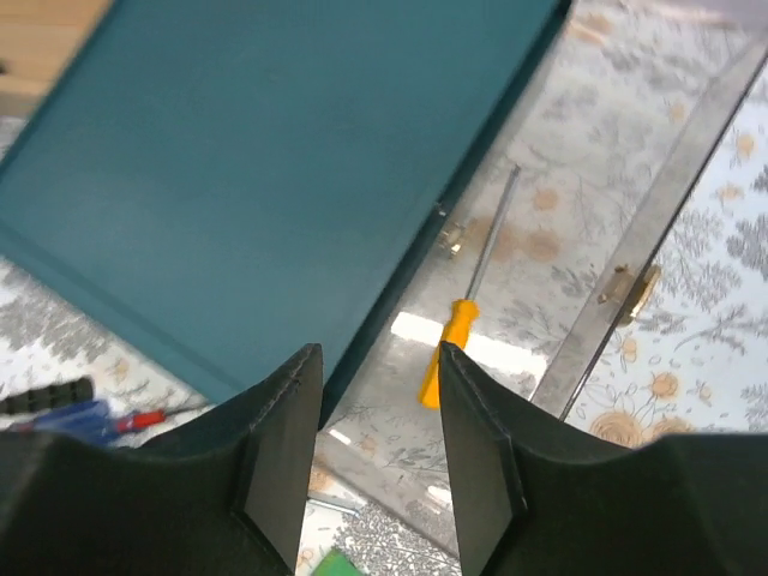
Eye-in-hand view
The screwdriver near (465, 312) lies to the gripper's right.
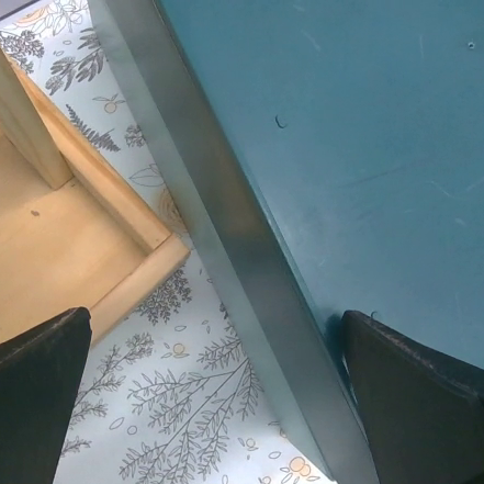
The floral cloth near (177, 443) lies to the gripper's left.
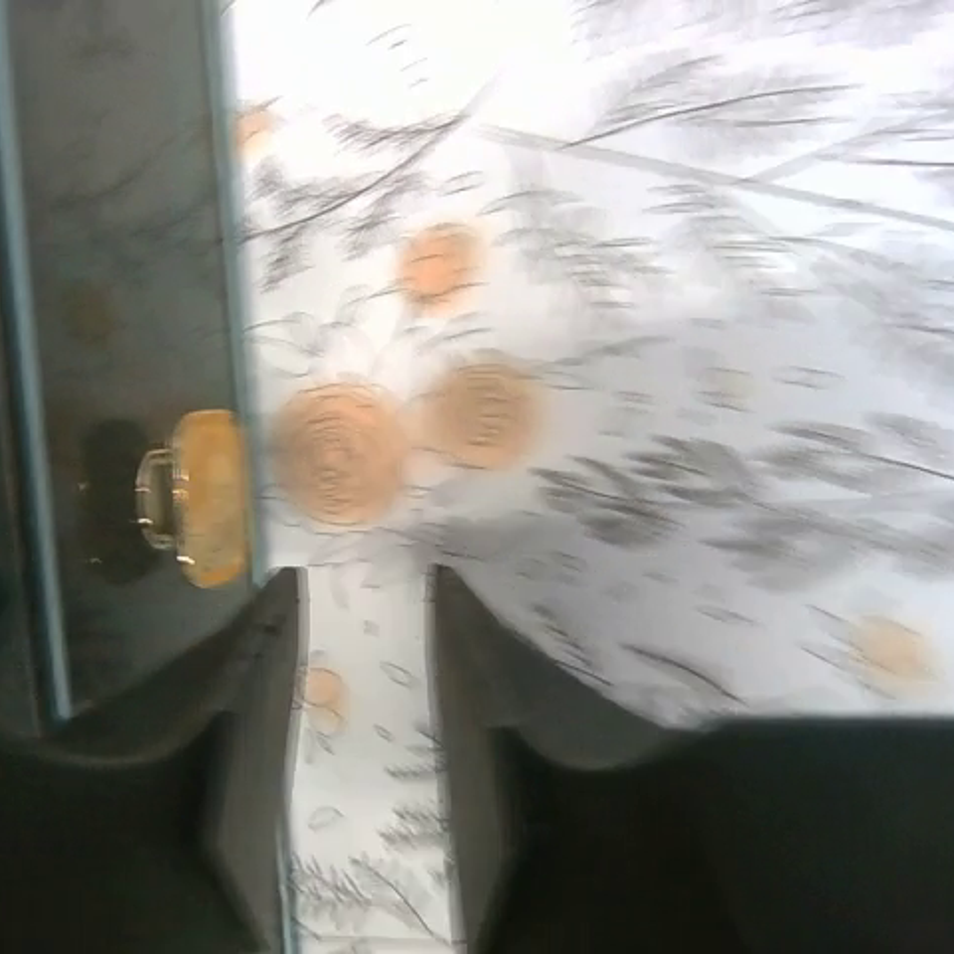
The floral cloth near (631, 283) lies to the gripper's right.
